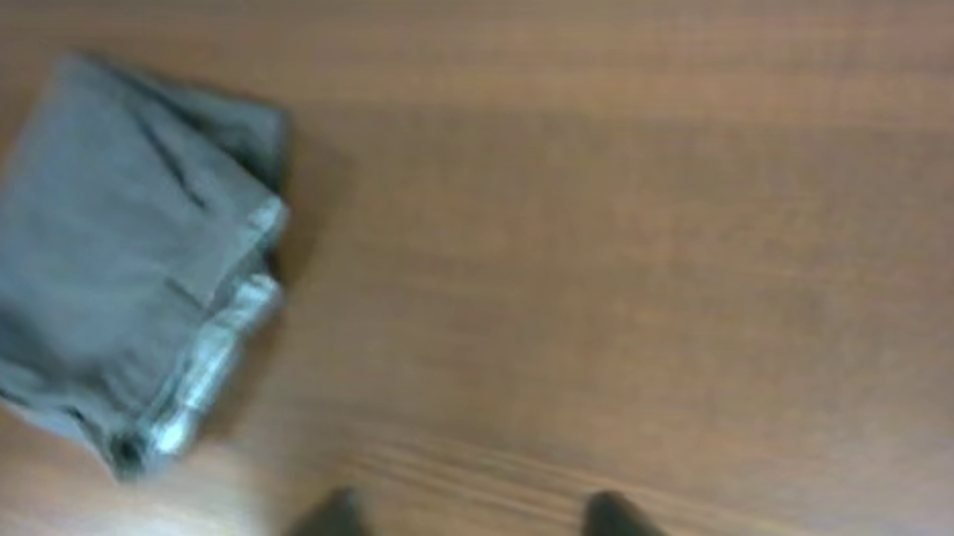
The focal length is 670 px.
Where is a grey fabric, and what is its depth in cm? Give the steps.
Location: (111, 291)
Opposite edges: (43, 427), (213, 95)
Size in the image = sqrt((213 - 43)^2 + (427 - 95)^2) = 373 px
True size ≈ 28.7 cm
Distance = focal length * true size / size in the image = 670 * 28.7 / 373 = 51.6 cm
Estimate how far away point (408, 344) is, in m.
0.471
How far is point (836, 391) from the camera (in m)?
0.387
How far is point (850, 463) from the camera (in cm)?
38.1
